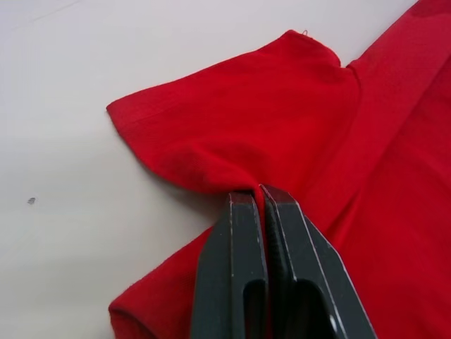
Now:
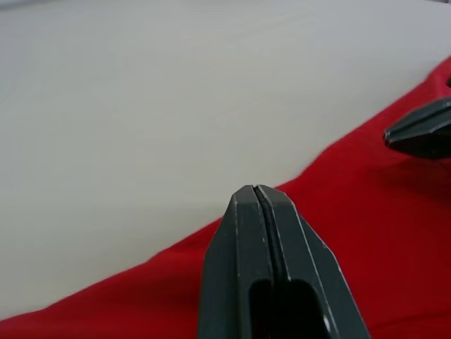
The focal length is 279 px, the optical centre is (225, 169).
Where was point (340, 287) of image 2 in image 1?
on the gripper
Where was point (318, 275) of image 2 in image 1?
on the gripper
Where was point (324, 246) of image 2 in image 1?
on the gripper
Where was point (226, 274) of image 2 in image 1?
on the gripper
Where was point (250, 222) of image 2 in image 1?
on the gripper
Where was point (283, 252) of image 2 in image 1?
on the gripper
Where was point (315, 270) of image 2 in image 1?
on the gripper
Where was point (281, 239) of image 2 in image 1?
on the gripper
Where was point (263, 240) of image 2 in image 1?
on the gripper
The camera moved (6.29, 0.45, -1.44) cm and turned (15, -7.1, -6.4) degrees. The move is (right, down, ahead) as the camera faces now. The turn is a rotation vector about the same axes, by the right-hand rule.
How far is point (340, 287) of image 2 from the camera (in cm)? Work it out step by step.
In image 1: it moves with the camera, so can't triangulate
Depth ≈ 5.7 cm
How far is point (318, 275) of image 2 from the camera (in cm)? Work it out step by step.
In image 1: it moves with the camera, so can't triangulate
Depth ≈ 5.7 cm
